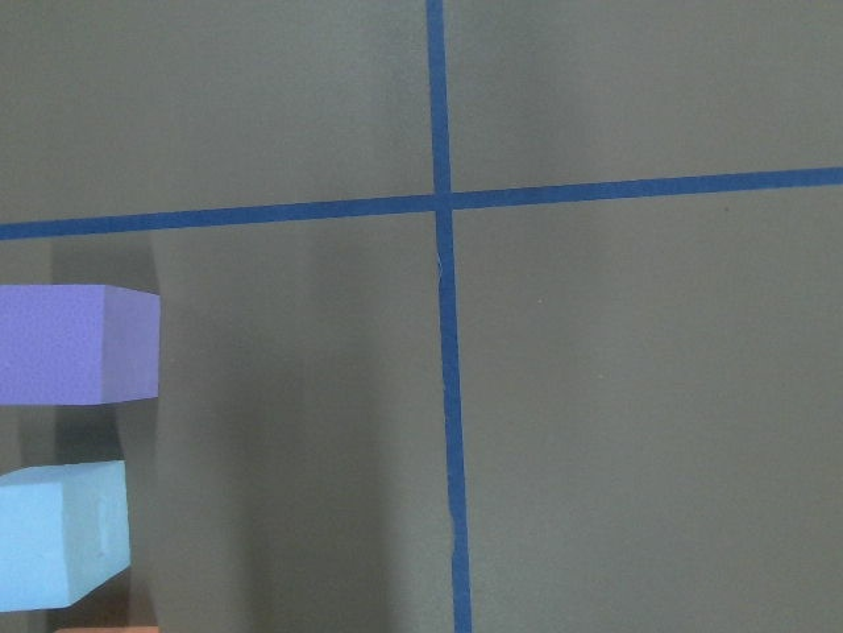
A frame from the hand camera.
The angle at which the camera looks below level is 86 deg.
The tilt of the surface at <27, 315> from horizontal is 1 deg.
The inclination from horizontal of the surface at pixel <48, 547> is 10 deg.
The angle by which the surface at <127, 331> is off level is 89 deg.
